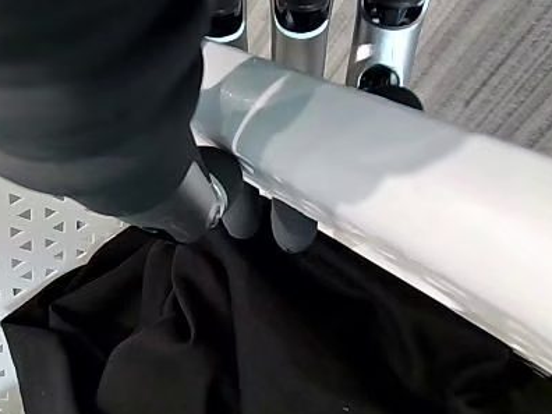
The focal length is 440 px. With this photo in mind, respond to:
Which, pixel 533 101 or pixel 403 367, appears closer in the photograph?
pixel 403 367

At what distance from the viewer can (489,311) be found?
0.265 ft

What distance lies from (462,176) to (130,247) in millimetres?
158

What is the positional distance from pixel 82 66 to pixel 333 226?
6.5 cm

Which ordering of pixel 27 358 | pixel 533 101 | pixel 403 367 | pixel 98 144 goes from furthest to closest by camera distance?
1. pixel 533 101
2. pixel 27 358
3. pixel 403 367
4. pixel 98 144

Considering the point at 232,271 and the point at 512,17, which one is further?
the point at 512,17

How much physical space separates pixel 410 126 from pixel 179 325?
112 mm

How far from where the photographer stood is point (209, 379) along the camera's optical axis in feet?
0.480

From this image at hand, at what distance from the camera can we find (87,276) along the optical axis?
0.655ft

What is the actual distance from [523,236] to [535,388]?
6.6 cm

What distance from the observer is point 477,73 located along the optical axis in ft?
2.892

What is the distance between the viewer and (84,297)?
18.6cm

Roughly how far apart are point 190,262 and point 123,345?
0.137 feet

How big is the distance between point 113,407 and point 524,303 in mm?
137

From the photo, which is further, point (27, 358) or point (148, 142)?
point (27, 358)

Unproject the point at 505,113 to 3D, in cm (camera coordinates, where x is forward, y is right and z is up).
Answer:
(82.3, 41.1, 16.8)

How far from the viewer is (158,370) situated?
153mm

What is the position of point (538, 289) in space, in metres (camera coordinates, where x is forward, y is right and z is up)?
(0.072, 0.041, -0.013)

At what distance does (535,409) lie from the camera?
0.374 feet

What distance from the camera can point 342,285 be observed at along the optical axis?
0.486 ft

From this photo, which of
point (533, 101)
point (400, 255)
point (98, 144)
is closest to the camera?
point (98, 144)

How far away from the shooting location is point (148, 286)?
0.178 m

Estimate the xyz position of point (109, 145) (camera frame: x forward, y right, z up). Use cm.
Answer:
(6.4, -2.5, 0.9)
